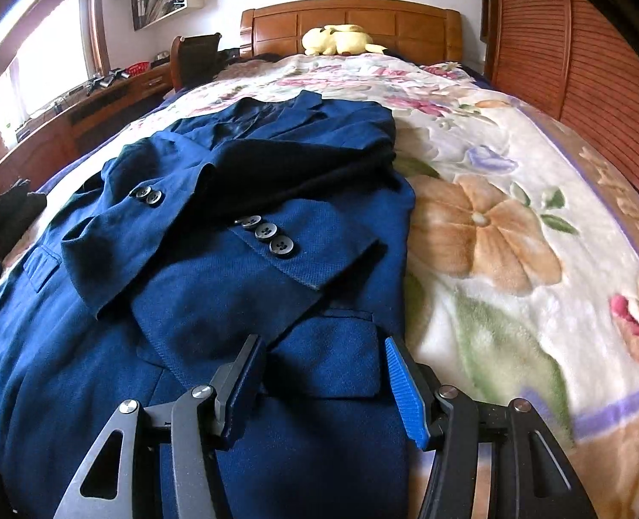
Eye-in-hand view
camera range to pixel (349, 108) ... 13.4 inches.
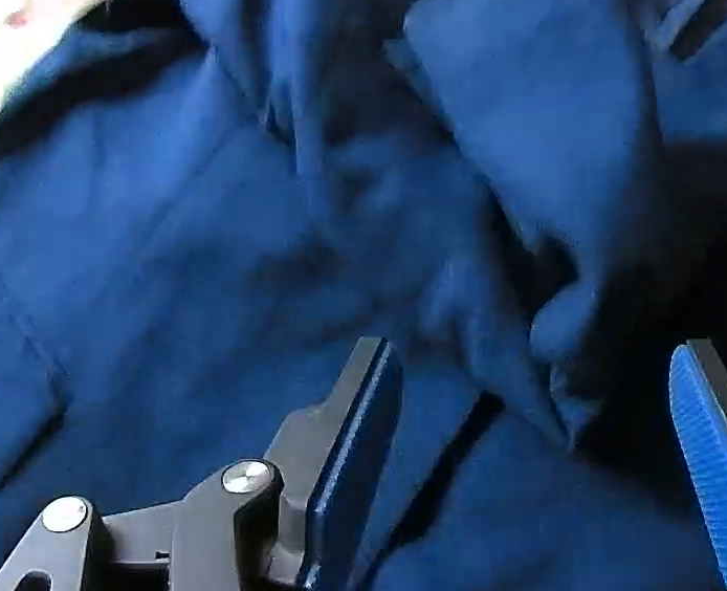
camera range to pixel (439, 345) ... 6.8 inches.
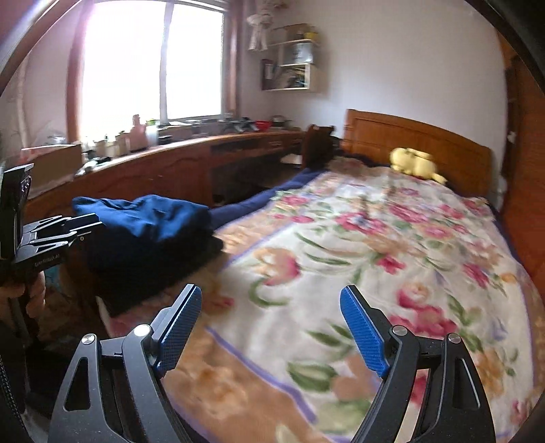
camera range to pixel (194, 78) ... 49.5 inches.
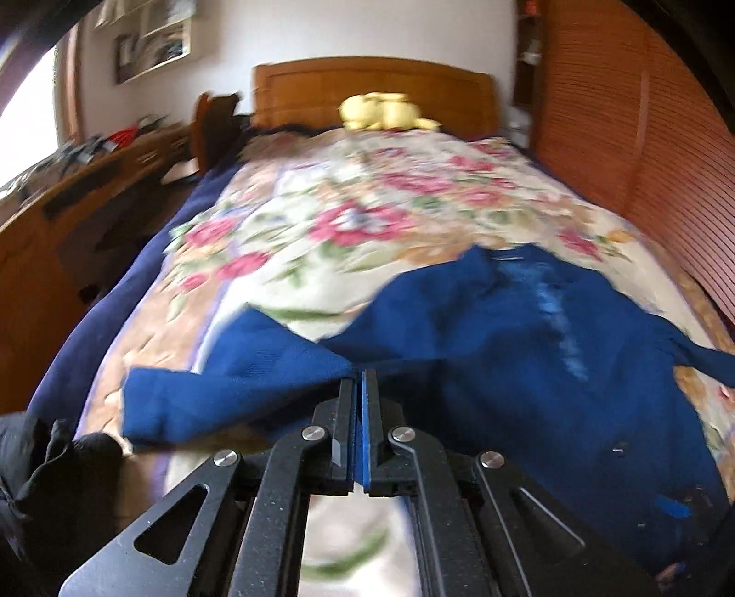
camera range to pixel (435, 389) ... 8.8 inches.
